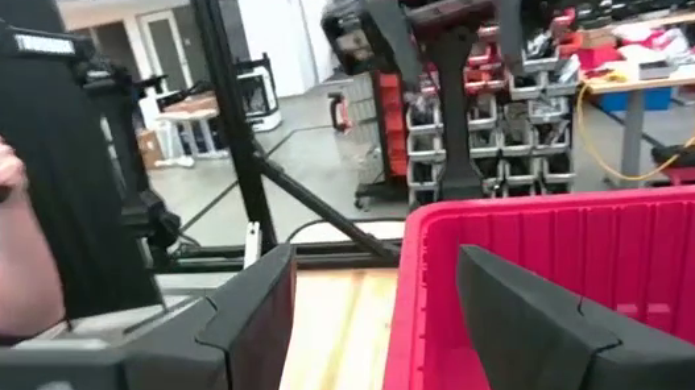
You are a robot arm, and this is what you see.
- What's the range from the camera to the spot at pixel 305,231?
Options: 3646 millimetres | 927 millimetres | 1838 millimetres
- 927 millimetres
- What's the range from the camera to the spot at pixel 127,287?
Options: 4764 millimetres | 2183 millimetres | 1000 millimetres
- 2183 millimetres
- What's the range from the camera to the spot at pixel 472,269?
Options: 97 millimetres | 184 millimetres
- 97 millimetres
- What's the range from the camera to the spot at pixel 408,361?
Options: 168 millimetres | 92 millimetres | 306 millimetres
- 306 millimetres
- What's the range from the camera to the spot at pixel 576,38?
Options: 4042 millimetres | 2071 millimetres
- 2071 millimetres
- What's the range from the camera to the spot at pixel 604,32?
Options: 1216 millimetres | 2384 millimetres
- 2384 millimetres
